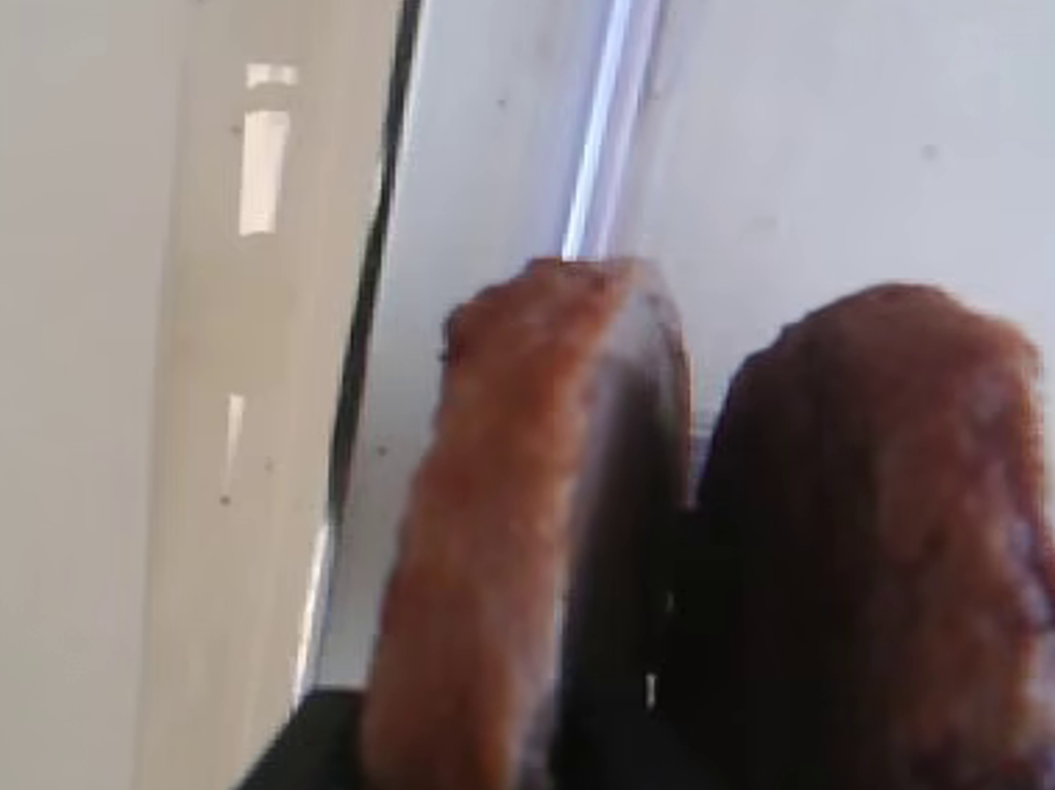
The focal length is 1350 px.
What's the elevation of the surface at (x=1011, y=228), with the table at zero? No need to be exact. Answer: It's 0 mm up.
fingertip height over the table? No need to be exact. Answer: The tips are 68 mm up.
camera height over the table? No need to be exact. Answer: It's 176 mm up.
